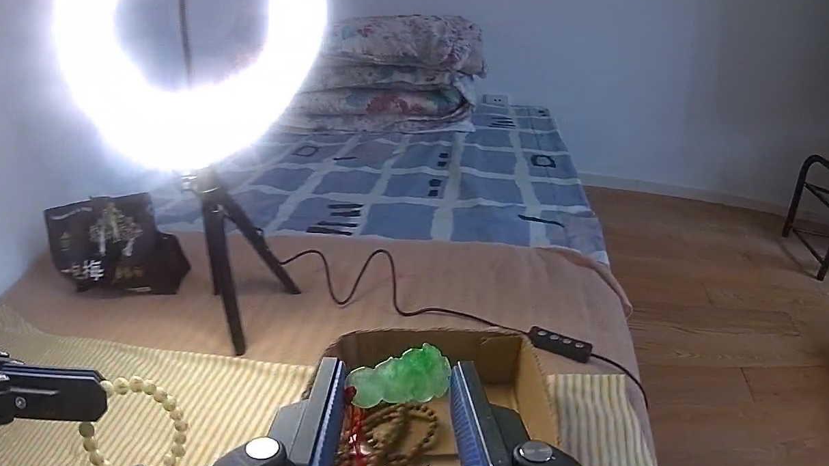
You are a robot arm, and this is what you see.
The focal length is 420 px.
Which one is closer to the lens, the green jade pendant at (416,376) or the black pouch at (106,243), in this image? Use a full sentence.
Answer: Comparing the green jade pendant at (416,376) with the black pouch at (106,243), the nearer to the camera is the green jade pendant.
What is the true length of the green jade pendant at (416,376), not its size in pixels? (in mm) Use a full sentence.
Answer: Lengthwise, the green jade pendant at (416,376) comes in at around 31 millimeters.
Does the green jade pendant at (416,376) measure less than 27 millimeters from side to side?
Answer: Yes
